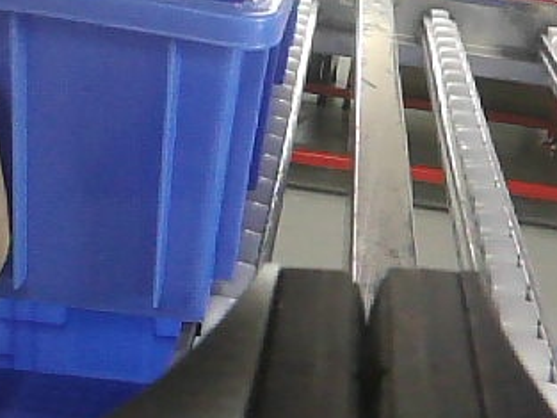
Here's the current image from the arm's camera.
**Question:** Say which is more distant from the camera: the blue bin @ column 68, row 56 or point column 376, row 369.
**Answer:** The blue bin @ column 68, row 56.

**Question:** Point column 219, row 22 and point column 125, row 274: how much farther off is the second one? I need it in meters.
**Answer:** 0.084 m.

**Question:** Tell me how far into the scene point column 143, row 109 sits, measured from the camera. I need it in meters.
**Answer:** 0.378 m.

**Question:** What's the range from the camera to point column 392, row 361? I need it in meters.
**Answer:** 0.094 m.

